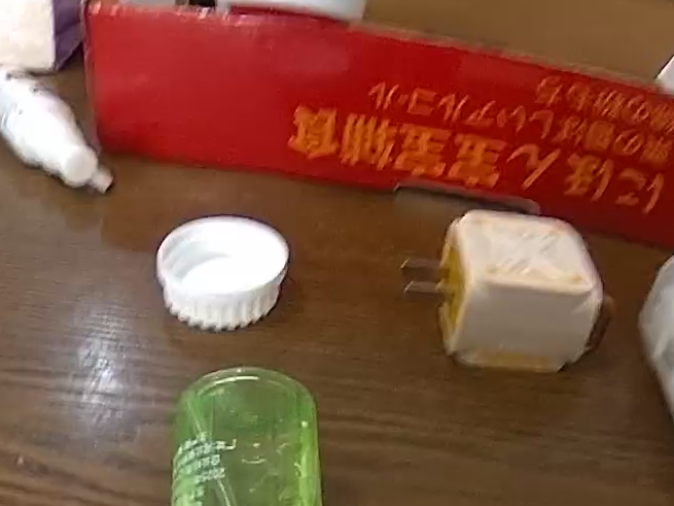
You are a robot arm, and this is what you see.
Prompt: Teleop here, how wide is the white cap at (x=221, y=271) so I can set the jaws? Spell it out.
Response: four centimetres

Prompt: Give the depth of the red cardboard box at (x=490, y=75) relative to the camera. Spell it out.
Response: twenty-seven centimetres

Prompt: If I'm looking through this camera, how far away is the white cap at (x=221, y=271)? Spell it out.
Response: twenty-five centimetres

